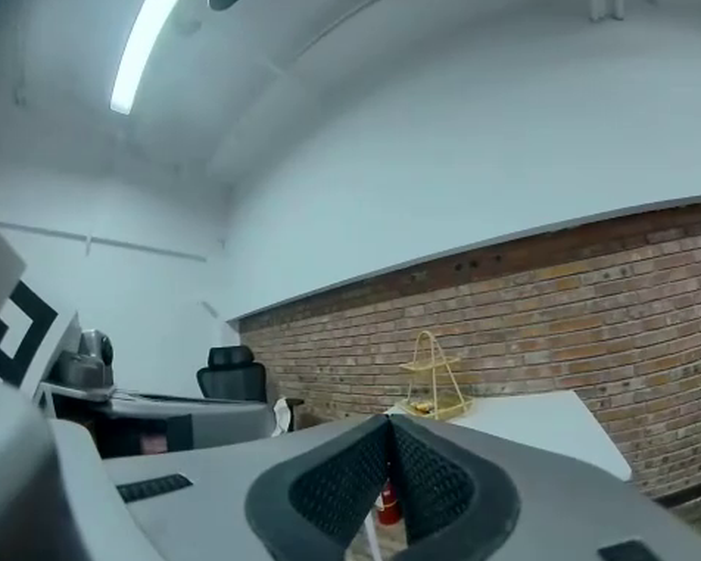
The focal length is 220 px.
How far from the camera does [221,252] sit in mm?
2560

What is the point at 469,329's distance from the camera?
897 millimetres

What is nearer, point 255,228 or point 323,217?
point 323,217

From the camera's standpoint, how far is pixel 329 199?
1445 millimetres

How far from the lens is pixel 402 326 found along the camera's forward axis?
111.9 cm

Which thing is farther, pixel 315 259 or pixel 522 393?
pixel 315 259

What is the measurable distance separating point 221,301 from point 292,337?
1.242 metres

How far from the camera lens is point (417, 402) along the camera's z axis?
763mm

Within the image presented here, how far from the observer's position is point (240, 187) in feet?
8.408

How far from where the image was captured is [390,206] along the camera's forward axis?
3.689 ft

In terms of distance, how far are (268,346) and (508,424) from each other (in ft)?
6.168

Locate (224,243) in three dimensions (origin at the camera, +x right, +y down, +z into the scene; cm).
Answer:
(-150.6, -45.8, 260.3)

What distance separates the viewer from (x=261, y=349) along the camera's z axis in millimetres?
2009

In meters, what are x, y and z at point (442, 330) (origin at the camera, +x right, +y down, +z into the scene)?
(0.432, 0.233, 0.978)

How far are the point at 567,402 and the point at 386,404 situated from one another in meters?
0.878

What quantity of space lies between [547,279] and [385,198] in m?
0.869

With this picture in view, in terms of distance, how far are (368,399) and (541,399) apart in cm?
89.8

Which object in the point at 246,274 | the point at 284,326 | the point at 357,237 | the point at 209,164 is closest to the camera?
the point at 357,237

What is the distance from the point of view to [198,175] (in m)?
2.527

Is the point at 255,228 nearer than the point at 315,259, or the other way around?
the point at 315,259

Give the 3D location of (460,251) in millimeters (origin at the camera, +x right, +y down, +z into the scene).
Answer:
(468, -137, 897)

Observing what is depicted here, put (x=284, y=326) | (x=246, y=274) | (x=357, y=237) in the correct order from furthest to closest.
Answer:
(x=246, y=274)
(x=284, y=326)
(x=357, y=237)

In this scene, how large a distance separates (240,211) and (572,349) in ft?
9.670
